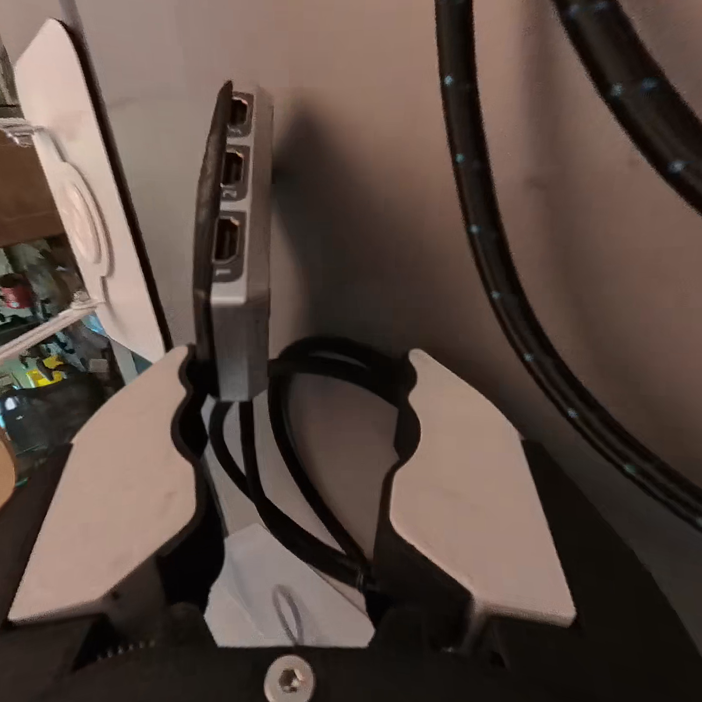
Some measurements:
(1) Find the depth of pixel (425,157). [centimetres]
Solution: Around 12 centimetres.
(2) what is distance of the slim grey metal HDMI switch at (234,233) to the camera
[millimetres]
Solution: Around 113 millimetres.
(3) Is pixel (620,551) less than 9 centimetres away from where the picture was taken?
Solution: Yes.
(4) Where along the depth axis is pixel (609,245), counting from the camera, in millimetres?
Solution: Around 101 millimetres.
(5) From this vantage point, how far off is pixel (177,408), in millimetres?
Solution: Around 94 millimetres.
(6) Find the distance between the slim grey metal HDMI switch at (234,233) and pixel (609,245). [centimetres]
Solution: Around 9 centimetres.
